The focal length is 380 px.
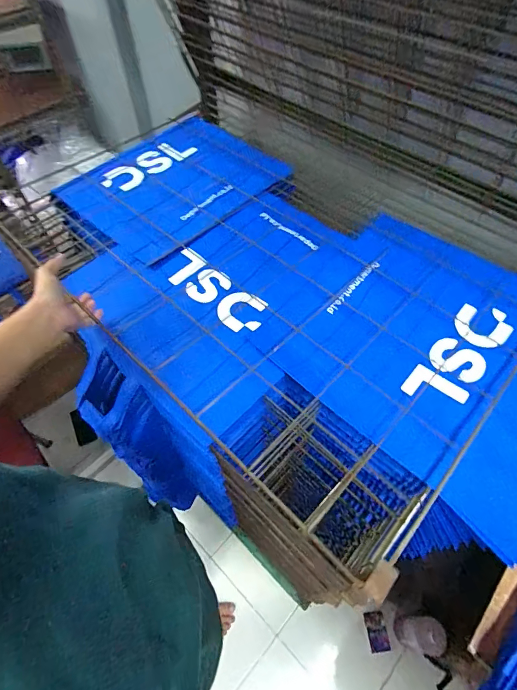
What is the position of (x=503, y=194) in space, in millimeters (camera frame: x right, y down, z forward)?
(441, -271, 680)

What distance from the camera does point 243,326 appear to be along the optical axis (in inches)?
26.74

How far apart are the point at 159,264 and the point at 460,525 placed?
2.391 ft

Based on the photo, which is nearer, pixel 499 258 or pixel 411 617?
pixel 499 258

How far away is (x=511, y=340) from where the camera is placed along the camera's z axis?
0.648 m

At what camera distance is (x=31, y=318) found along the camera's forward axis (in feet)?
1.688

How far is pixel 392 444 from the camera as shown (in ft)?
1.830

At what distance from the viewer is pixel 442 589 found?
3.657 ft

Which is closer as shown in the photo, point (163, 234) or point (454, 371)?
point (454, 371)

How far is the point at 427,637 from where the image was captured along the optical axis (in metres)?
1.077

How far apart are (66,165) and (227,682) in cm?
225.5

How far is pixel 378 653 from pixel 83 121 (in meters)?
2.388

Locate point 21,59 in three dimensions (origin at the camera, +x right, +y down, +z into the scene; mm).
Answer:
(-1007, -1209, 1604)

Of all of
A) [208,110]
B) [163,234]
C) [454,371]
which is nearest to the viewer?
[454,371]

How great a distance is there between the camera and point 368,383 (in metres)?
0.606

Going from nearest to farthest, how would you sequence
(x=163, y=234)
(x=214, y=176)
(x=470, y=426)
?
(x=470, y=426)
(x=163, y=234)
(x=214, y=176)

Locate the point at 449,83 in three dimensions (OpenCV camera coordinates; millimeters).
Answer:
(313, -427, 619)

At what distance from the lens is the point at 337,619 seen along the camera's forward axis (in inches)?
46.34

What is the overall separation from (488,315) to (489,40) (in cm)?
41.3

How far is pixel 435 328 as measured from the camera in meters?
0.661

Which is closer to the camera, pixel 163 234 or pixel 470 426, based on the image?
pixel 470 426

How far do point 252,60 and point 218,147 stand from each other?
0.205m

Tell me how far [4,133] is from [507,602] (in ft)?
8.045
